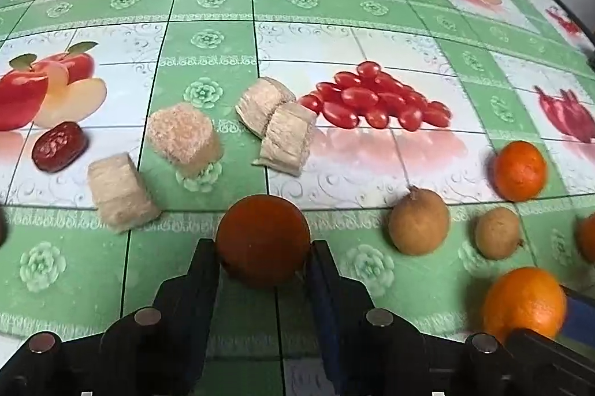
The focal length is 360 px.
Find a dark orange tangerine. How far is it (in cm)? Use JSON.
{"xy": [264, 238], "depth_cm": 10.6}
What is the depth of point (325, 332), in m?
0.083
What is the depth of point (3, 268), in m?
0.121
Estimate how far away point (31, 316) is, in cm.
11.1
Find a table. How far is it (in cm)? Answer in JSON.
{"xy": [208, 21], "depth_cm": 22.5}
